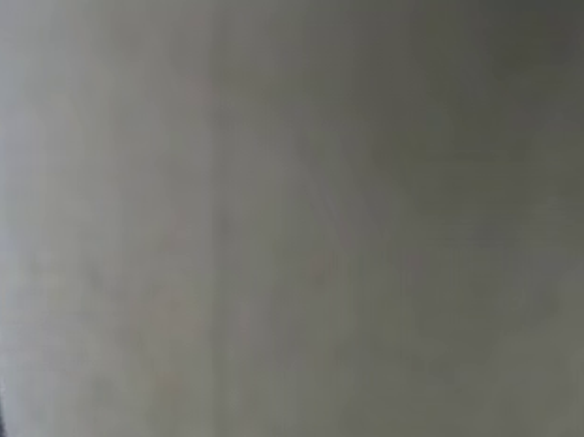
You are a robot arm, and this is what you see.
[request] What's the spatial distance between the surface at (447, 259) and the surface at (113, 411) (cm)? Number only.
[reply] 2.6
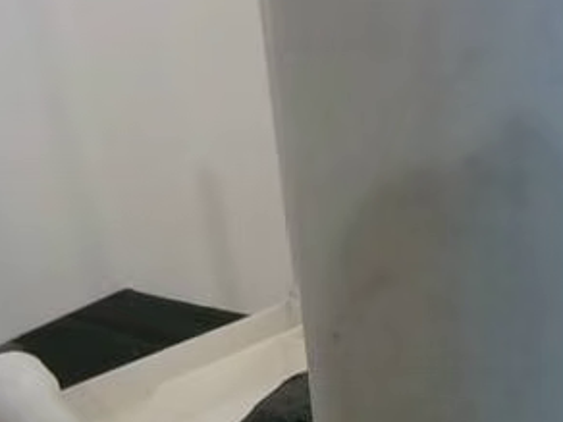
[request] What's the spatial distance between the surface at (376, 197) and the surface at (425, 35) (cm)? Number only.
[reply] 1.1
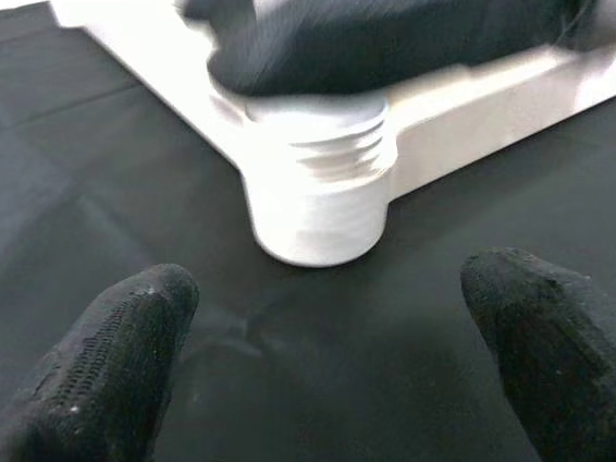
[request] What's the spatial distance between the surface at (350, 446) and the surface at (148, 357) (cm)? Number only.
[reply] 7.1
